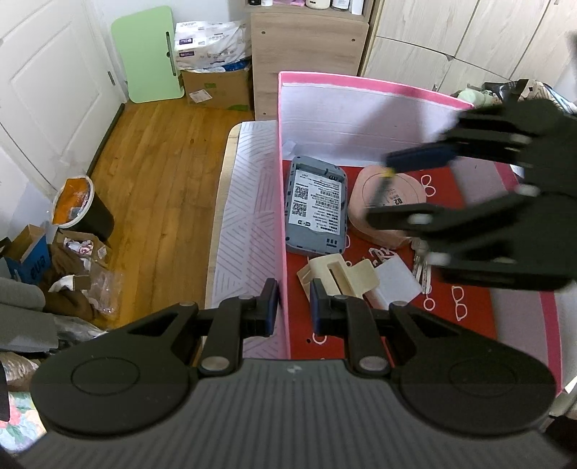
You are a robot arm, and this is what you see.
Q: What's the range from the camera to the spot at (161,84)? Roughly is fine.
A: about 121 centimetres
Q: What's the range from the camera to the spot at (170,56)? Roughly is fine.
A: about 107 centimetres
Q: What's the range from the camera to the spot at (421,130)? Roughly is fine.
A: about 25 centimetres
